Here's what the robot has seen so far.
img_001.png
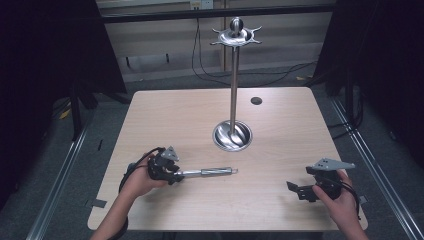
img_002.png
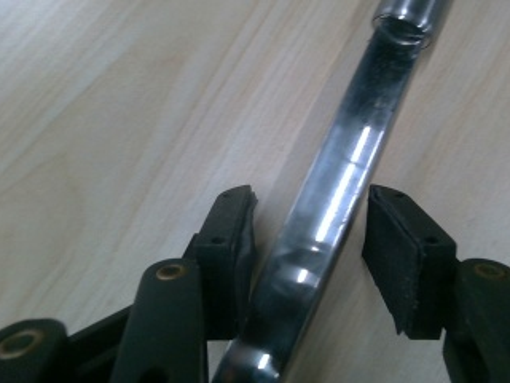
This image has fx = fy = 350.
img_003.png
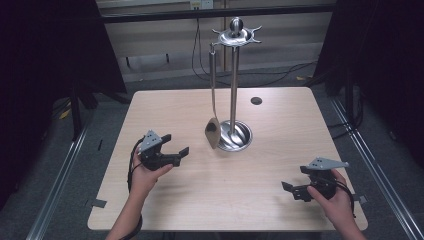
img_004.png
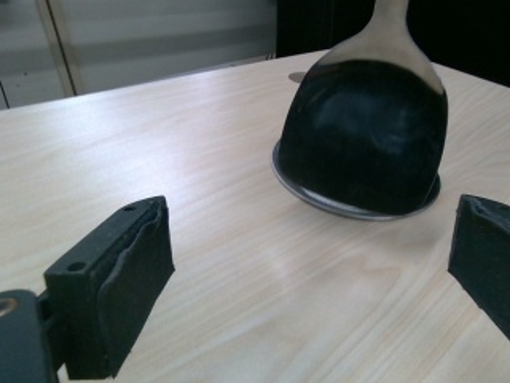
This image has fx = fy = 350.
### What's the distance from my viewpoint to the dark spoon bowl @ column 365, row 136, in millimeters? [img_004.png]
Judging by eye, the dark spoon bowl @ column 365, row 136 is 216 millimetres from the camera.

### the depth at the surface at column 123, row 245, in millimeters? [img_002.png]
The surface at column 123, row 245 has a depth from the camera of 118 millimetres.

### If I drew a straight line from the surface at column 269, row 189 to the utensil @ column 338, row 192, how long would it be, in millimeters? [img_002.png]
A straight line from the surface at column 269, row 189 to the utensil @ column 338, row 192 would be 30 millimetres long.

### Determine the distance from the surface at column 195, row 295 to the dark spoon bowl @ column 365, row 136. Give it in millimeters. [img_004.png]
A string stretched from the surface at column 195, row 295 to the dark spoon bowl @ column 365, row 136 would measure 141 millimetres.

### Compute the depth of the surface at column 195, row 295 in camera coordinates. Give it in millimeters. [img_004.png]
Relative to the camera, the surface at column 195, row 295 sits at a depth of 197 millimetres.

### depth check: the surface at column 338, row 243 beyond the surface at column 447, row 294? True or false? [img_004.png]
true

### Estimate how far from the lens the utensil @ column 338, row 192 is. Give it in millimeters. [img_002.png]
Along the camera's viewing axis, the utensil @ column 338, row 192 is 95 millimetres out.

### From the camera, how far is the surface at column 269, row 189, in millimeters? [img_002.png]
Judging by eye, the surface at column 269, row 189 is 118 millimetres from the camera.

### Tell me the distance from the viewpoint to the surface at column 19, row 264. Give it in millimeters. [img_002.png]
The surface at column 19, row 264 appears at a camera distance of 119 millimetres.

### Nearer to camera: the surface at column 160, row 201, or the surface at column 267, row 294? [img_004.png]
Of the two, the surface at column 160, row 201 and the surface at column 267, row 294, the one nearest the camera is the surface at column 160, row 201.

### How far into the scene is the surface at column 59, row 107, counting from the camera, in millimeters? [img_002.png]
The photo places the surface at column 59, row 107 at a depth of 129 millimetres.

